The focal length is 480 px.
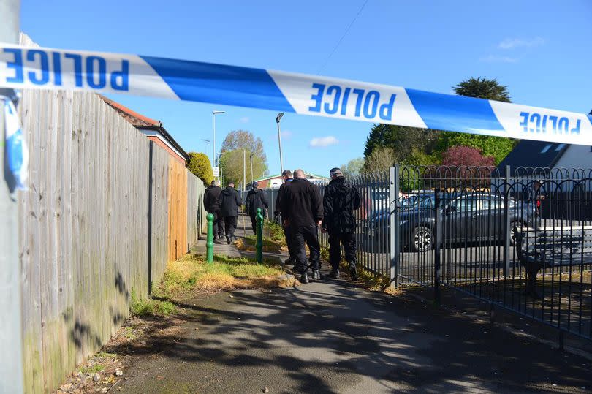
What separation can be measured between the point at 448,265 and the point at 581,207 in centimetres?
211

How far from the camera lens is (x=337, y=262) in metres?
8.30

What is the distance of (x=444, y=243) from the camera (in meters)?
6.42

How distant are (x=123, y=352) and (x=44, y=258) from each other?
5.35 feet

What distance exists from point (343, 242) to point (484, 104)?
16.9 feet

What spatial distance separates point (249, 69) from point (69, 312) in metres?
2.30

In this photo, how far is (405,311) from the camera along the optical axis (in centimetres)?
605

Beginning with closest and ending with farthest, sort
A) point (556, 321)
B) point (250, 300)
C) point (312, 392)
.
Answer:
point (312, 392) → point (556, 321) → point (250, 300)

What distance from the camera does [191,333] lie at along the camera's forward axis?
199 inches

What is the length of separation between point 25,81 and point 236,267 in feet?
21.2

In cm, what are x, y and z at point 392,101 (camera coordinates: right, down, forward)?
(59, -59, 298)

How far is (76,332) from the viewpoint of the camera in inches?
146

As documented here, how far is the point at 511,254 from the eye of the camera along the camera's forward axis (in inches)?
383

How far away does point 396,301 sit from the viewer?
6.61 meters

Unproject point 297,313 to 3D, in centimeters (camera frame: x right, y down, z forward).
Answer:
(1, 143, 596)

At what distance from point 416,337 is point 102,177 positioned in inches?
138

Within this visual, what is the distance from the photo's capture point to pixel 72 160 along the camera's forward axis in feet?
12.0

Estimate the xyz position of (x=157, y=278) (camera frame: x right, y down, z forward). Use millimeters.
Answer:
(-2025, 1197, 7070)

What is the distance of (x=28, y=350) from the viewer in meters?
2.88

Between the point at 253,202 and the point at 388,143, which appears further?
the point at 388,143

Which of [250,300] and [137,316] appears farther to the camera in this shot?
[250,300]

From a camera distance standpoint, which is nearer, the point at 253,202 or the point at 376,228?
the point at 376,228

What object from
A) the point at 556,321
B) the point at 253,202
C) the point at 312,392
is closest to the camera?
the point at 312,392
